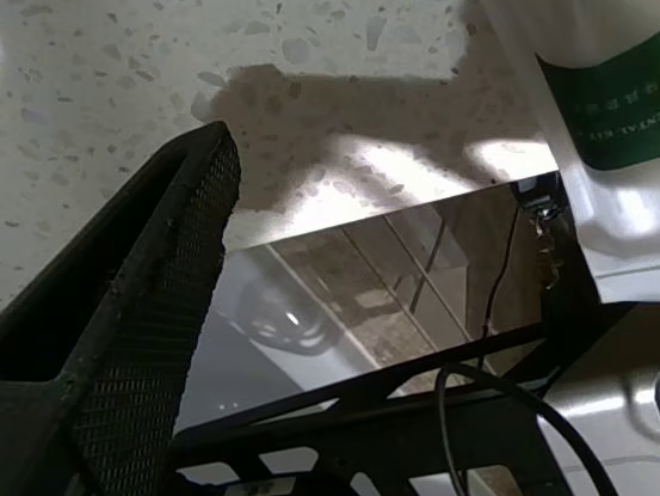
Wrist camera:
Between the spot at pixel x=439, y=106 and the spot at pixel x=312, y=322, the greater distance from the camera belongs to the spot at pixel x=312, y=322.
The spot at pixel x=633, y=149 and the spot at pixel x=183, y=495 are 14.8 inches apart.
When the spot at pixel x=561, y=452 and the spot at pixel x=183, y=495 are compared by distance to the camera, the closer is the spot at pixel x=561, y=452.
